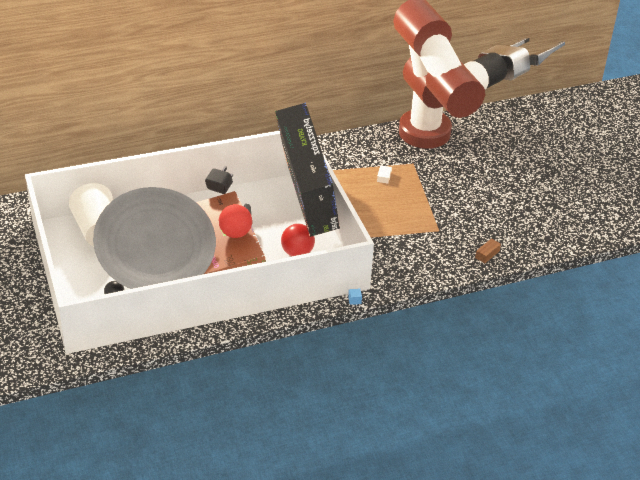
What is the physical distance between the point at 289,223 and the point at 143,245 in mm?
343

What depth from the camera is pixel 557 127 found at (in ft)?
9.19

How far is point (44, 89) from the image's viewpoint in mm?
2702

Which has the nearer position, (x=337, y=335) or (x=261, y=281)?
(x=261, y=281)

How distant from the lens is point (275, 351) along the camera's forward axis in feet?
10.42

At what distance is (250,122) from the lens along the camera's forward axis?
297.0cm

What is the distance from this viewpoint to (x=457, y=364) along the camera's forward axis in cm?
316.3

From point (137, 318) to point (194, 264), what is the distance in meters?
0.16

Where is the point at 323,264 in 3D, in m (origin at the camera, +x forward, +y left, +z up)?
(2.272, -0.007, -0.047)

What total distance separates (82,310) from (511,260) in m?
0.87

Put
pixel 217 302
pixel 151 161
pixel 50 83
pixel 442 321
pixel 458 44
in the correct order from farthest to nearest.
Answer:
pixel 442 321
pixel 458 44
pixel 50 83
pixel 151 161
pixel 217 302

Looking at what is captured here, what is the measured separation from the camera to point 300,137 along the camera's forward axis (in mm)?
2307

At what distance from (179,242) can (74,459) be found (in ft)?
2.74

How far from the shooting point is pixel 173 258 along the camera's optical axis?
229.7 centimetres

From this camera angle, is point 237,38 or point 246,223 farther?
point 237,38

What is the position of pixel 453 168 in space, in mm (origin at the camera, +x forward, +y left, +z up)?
(2666, -298, 160)

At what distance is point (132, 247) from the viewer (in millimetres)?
2292
